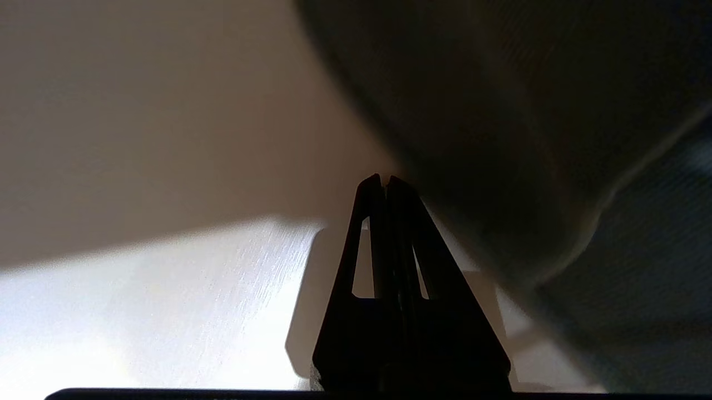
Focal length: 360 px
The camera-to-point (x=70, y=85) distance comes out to 117 mm.
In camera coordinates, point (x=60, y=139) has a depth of 118 mm.
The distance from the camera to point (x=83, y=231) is 122 mm.
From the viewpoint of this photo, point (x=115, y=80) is 115 mm away.
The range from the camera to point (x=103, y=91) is 116 mm.
